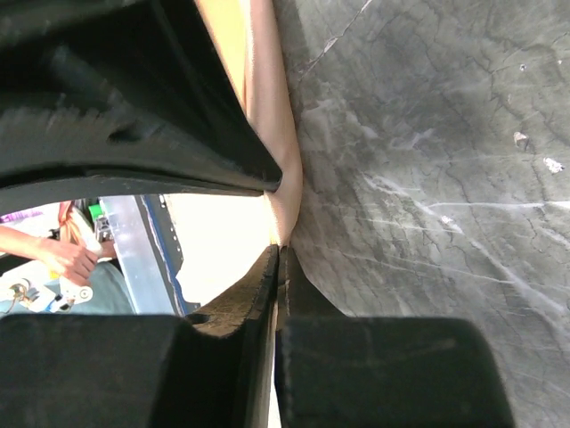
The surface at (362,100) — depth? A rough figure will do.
About 14 centimetres.
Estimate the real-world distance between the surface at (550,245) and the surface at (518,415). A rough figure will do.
My estimate is 6 centimetres.
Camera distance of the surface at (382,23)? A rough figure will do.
About 12 centimetres from the camera.
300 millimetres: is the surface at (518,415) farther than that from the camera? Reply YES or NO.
NO
